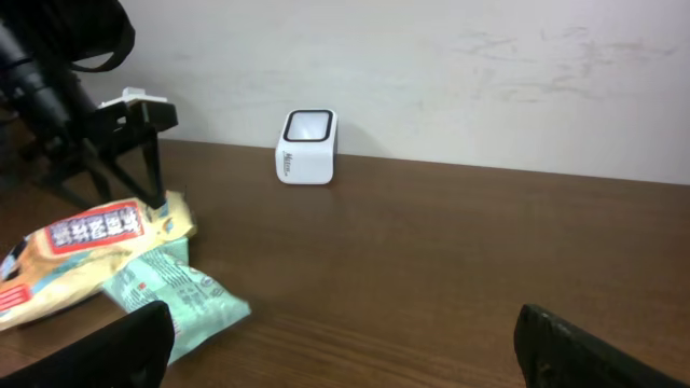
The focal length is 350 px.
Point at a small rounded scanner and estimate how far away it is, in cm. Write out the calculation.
Location: (307, 143)
Endpoints: (277, 146), (335, 146)
Span in pixels = 335 - 277 = 58 px
Real span ~ 9.0 cm
Depth = focal length * real span / span in pixels = 350 * 9.0 / 58 = 54.3 cm
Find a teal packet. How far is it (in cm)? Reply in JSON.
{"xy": [159, 278], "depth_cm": 30.5}
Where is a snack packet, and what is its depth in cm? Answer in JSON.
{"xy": [56, 268], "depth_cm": 33.0}
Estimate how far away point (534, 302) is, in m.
0.33
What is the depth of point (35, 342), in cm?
30.5
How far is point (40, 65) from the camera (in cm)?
29.7
